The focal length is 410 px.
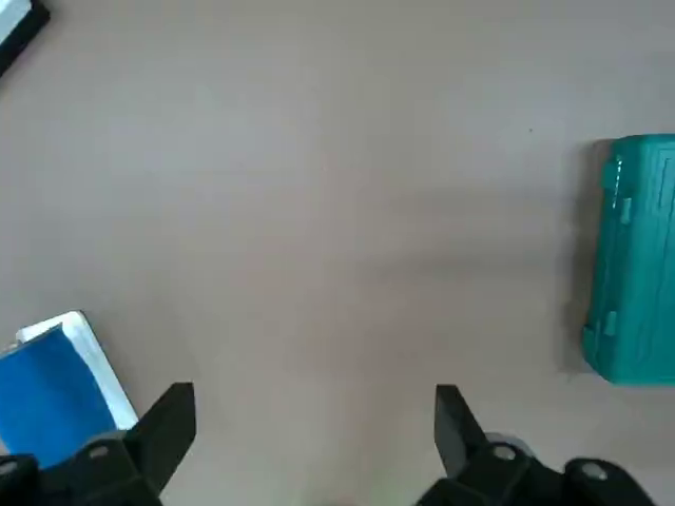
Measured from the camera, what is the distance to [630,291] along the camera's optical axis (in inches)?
21.36

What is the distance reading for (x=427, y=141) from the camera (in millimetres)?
567

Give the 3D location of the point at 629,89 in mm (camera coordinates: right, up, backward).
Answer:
(396, 233, -555)

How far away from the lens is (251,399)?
655mm

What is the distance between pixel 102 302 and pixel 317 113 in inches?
16.79

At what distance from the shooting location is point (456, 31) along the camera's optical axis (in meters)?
0.54

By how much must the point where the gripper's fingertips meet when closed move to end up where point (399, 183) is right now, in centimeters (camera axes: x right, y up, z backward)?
(9.3, 15.7, -42.4)

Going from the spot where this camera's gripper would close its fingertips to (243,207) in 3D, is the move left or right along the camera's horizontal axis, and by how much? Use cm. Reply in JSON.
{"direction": "left", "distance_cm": 13.0}

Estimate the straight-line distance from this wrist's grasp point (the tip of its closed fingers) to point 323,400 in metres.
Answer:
0.53

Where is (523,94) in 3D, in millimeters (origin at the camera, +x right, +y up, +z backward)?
(251, 225, -554)

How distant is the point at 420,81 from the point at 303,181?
0.21m

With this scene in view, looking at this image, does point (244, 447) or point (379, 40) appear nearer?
point (379, 40)

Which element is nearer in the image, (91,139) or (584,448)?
(91,139)

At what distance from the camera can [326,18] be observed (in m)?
0.53

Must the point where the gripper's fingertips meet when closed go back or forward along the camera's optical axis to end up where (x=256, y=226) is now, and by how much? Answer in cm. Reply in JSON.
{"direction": "forward", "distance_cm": 43.7}

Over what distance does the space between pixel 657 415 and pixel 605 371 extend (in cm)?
19.6

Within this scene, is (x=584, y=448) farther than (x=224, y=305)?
Yes

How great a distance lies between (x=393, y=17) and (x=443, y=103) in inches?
5.08

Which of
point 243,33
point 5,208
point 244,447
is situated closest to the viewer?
point 243,33

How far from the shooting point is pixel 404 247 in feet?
1.97

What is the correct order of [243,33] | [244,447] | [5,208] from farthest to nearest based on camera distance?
[244,447], [5,208], [243,33]

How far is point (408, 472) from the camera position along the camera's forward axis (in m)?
0.69

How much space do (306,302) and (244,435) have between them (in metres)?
0.26

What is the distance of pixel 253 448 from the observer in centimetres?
67.5

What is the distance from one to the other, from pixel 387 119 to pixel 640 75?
348 mm

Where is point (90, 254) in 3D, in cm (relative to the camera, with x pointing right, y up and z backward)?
(-36.8, 0.6, -60.0)

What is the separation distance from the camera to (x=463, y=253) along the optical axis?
60.0 centimetres
